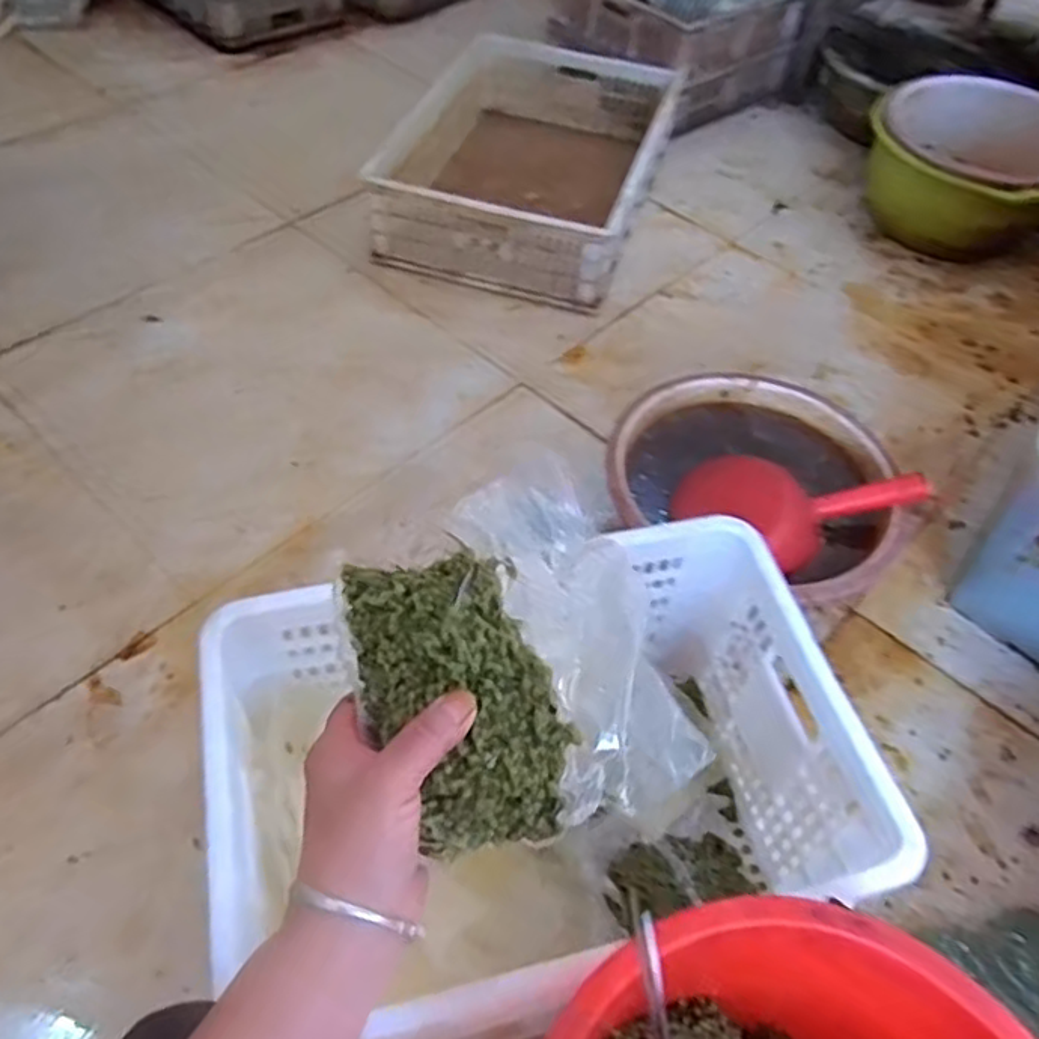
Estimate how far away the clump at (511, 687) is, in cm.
40.6
